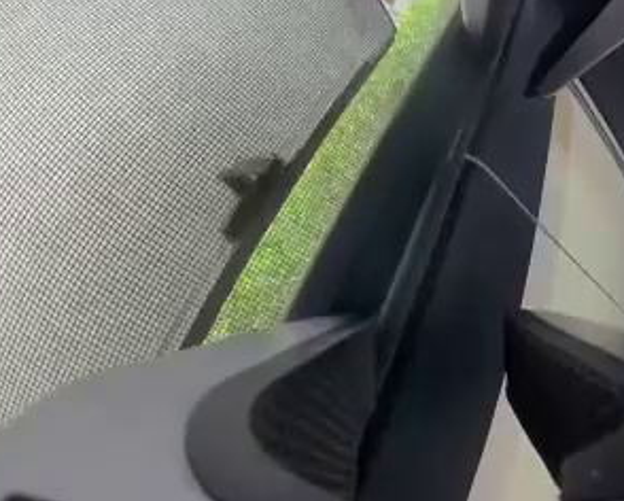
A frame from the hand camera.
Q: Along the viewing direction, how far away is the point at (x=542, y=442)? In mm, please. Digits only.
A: 72
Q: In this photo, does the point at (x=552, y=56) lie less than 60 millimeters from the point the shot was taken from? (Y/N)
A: N
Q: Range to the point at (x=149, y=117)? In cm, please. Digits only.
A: 35.5
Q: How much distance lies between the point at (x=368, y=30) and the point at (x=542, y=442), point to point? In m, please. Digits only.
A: 0.610
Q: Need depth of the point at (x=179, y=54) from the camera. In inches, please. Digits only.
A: 13.9
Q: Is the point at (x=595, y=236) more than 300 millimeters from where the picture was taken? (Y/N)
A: Y
